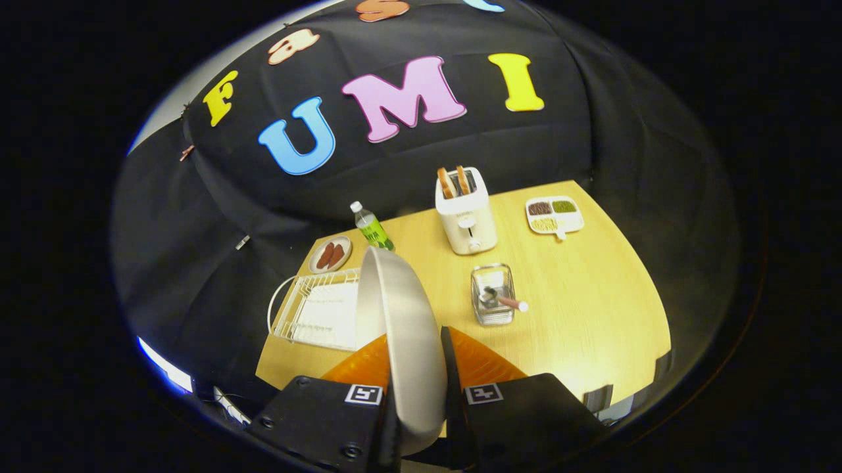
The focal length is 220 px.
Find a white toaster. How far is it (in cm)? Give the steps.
Location: (466, 215)
Endpoints: (442, 222), (490, 203)
Size in pixels = √((490 − 442)² + (222 − 203)²) = 52 px
Physical size ≈ 11.6 cm
Depth = focal length × physical size ÷ size in pixels = 220 × 11.6 ÷ 52 = 49.1 cm
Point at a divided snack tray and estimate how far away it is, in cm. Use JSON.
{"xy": [554, 215], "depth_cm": 49.7}
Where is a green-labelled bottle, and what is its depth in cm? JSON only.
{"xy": [366, 222], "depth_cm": 57.0}
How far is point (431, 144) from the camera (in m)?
0.68
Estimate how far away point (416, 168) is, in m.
0.75
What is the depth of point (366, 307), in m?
0.22
